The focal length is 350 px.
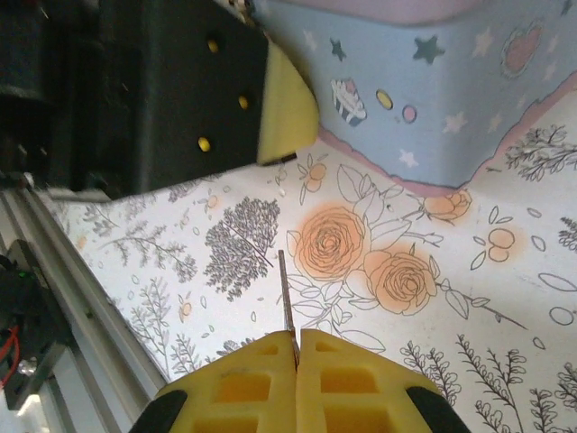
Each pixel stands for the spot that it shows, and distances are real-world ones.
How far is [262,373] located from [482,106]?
87 mm

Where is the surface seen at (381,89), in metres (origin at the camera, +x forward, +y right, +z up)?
(0.098, 0.025, 0.035)

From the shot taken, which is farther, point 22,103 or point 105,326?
point 105,326

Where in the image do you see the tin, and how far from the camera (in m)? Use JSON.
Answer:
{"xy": [424, 108], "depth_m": 0.091}

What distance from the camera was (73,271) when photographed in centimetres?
31.8

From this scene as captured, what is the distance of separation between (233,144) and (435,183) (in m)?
0.063

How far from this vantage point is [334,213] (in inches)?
7.16

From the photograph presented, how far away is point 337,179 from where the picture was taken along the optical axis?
0.621 ft

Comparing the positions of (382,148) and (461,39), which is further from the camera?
(382,148)

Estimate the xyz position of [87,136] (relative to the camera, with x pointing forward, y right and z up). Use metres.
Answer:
(0.093, -0.055, 0.021)

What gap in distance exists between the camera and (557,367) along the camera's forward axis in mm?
112

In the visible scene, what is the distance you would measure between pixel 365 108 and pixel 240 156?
0.138 ft

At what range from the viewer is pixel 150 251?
258mm

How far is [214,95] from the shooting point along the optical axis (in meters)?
0.097

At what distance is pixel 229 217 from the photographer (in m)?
0.225

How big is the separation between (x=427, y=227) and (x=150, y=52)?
0.124 m

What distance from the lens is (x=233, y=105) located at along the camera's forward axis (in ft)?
0.329

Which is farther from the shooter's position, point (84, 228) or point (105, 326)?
point (84, 228)
